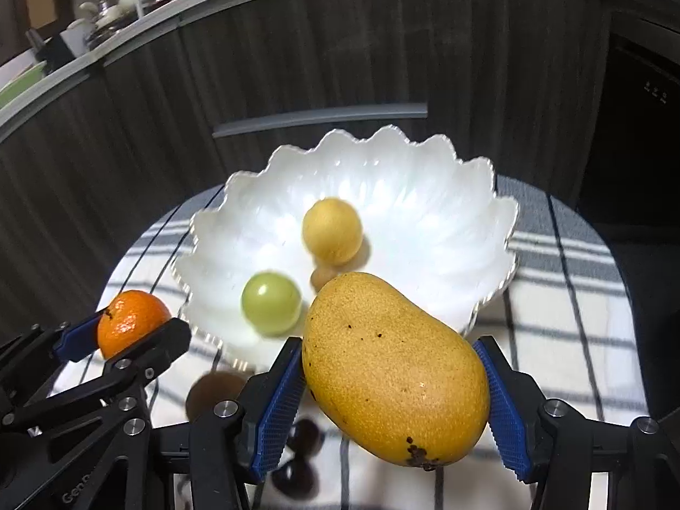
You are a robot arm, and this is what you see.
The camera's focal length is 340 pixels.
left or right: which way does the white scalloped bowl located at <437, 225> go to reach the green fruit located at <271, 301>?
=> Left.
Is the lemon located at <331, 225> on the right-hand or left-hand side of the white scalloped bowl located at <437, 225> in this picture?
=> Left.
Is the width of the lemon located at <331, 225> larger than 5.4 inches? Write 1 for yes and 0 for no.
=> 0
